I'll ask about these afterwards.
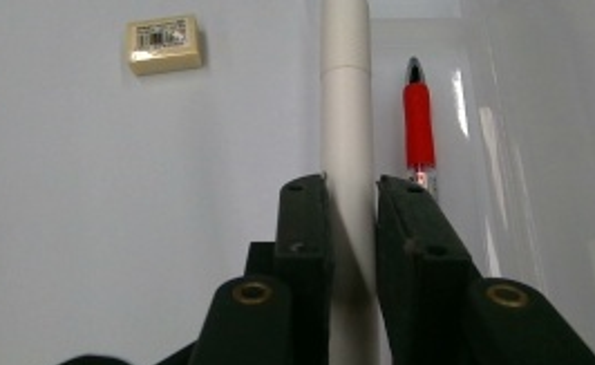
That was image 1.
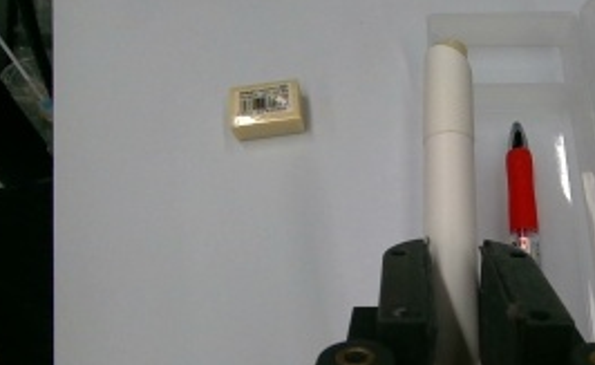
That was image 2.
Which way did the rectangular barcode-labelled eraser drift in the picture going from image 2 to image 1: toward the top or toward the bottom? toward the top
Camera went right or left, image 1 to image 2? left
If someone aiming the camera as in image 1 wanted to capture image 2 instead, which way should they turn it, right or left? left
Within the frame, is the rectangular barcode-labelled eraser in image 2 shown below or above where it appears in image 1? below
